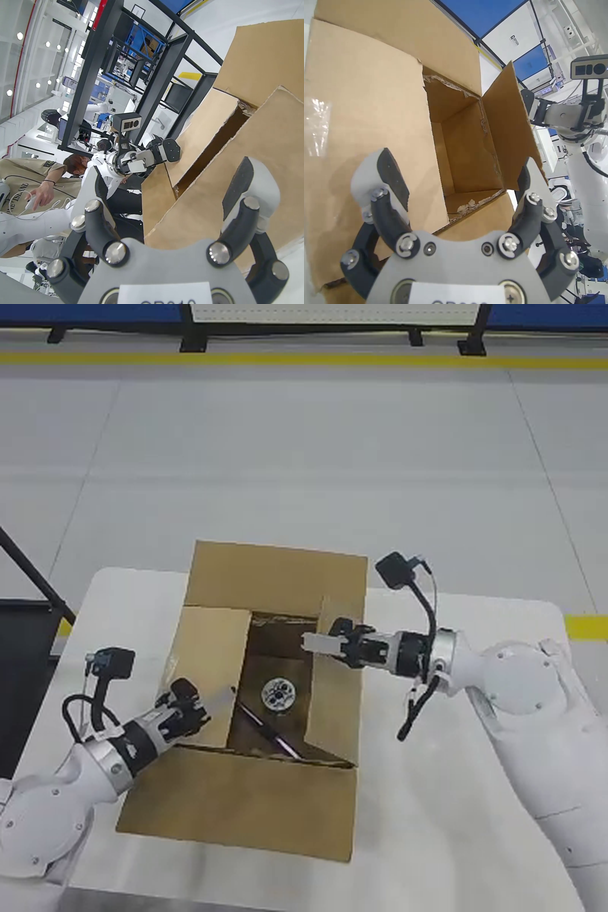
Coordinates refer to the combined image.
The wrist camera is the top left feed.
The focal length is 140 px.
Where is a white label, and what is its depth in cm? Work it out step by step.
Position in the image: (165, 293)
Opposite edges: (119, 292), (210, 292)
Size in the image = 210 - 119 = 91 px
Physical size ~ 3.3 cm
Depth = focal length * physical size / size in the image = 140 * 3.3 / 91 = 5.1 cm
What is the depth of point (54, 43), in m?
3.88
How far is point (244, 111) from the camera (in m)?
0.23
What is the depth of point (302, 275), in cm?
21.5
